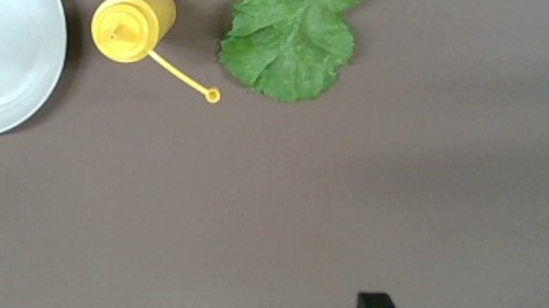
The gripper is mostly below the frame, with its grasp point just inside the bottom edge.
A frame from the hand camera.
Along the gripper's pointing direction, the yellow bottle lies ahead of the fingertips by 28 cm.
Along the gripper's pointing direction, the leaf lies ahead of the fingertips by 42 cm.
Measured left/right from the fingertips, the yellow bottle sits 5 cm left.
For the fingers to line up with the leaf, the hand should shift 8 cm right.
